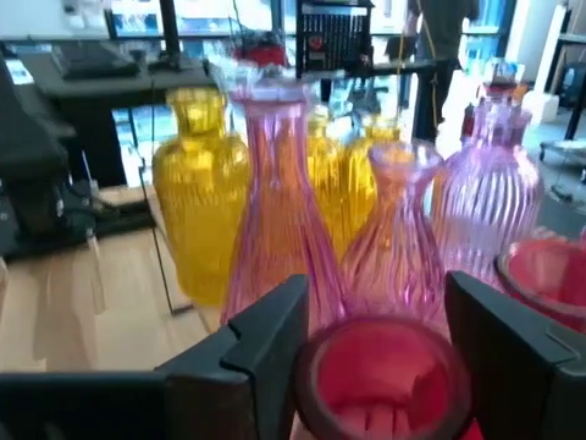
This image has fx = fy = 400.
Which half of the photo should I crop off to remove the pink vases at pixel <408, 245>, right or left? right
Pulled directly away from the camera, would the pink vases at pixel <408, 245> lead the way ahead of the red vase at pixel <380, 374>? yes
